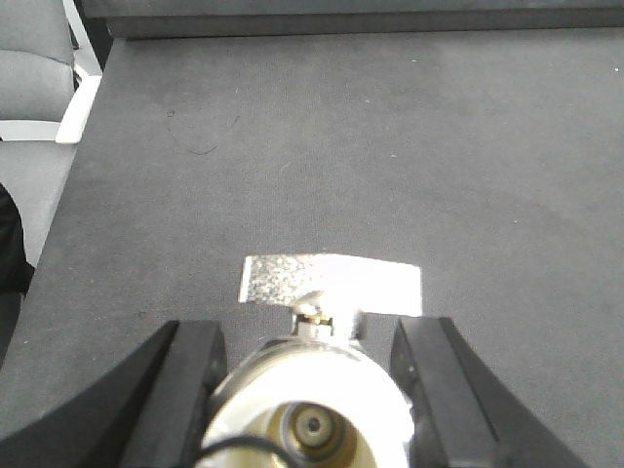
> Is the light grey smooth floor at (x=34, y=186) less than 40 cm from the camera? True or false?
false
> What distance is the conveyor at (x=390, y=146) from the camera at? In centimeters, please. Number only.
68.1
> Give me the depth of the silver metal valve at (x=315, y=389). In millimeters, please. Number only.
93
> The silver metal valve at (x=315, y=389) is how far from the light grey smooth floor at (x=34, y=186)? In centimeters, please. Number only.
91.3
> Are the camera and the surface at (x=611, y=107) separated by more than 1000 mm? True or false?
false
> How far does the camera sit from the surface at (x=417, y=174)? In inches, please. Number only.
25.6
